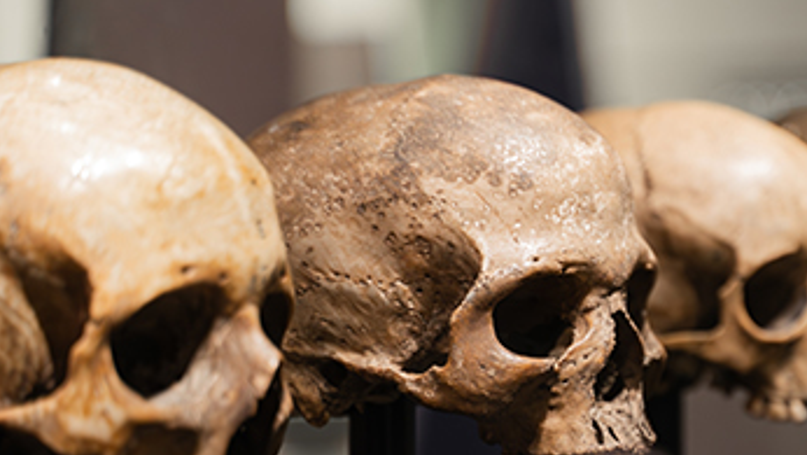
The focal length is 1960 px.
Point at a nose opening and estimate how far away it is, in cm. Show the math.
Pixel: (619, 360)
Edge pixels: (607, 400), (628, 318)
Size in the image = √((628 − 607)² + (400 − 318)²) = 85 px
Real size ≈ 3.3 cm
Distance = focal length × real size / size in the image = 1960 × 3.3 / 85 = 76.1 cm
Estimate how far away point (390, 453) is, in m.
0.792
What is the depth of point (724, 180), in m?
0.867
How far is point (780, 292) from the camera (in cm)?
91.2
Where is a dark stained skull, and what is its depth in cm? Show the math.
Pixel: (465, 264)
Edge pixels: (292, 110), (651, 432)
Size in the image = √((651 − 292)² + (432 − 110)²) = 482 px
Real size ≈ 18.2 cm
Distance = focal length × real size / size in the image = 1960 × 18.2 / 482 = 74.0 cm
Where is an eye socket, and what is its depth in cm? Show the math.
Pixel: (164, 337)
Edge pixels: (122, 379), (215, 288)
Size in the image = √((215 − 122)² + (379 − 288)²) = 130 px
Real size ≈ 4.4 cm
Distance = focal length × real size / size in the image = 1960 × 4.4 / 130 = 66.3 cm
